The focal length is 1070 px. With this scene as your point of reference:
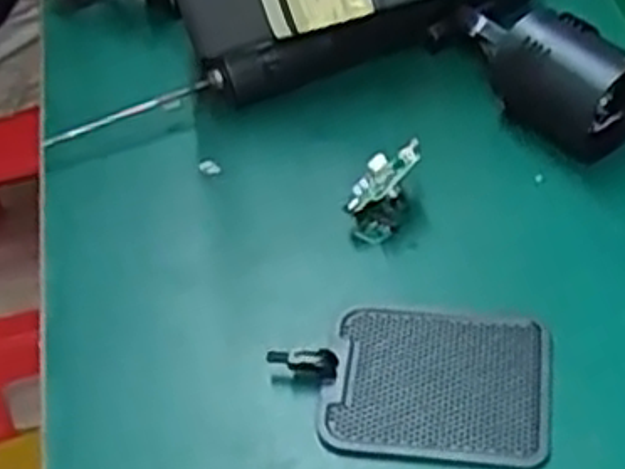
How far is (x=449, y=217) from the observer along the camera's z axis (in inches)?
21.83

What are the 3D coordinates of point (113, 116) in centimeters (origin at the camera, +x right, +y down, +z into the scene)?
(-11.0, -6.5, 59.4)

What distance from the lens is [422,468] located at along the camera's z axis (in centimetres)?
45.2

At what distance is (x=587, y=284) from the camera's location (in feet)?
1.690

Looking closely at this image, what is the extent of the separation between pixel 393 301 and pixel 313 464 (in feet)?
0.312

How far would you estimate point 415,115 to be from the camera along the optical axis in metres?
0.597

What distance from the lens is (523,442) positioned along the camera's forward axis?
1.489 ft

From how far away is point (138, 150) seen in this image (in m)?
0.591

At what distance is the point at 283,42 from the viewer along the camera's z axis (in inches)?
23.13

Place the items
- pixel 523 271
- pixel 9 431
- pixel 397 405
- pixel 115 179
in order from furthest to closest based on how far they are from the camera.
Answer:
pixel 9 431
pixel 115 179
pixel 523 271
pixel 397 405

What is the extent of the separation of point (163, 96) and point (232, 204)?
3.29 inches

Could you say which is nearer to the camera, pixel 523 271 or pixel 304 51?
pixel 523 271

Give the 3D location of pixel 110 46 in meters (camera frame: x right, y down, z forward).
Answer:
(-0.125, -0.116, 0.665)

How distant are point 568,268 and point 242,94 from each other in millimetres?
208

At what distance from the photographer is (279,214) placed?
55.5 centimetres

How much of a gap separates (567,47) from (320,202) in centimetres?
15.0

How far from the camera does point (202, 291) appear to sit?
1.728 feet

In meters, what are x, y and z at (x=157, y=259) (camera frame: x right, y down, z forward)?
(-0.078, 0.013, 0.541)

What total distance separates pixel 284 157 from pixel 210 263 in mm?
81

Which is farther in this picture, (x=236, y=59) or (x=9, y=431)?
(x=9, y=431)

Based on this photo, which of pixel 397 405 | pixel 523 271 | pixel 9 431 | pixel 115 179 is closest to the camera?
pixel 397 405

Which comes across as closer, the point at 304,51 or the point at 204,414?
the point at 204,414

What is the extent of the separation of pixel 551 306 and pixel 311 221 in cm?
12.8
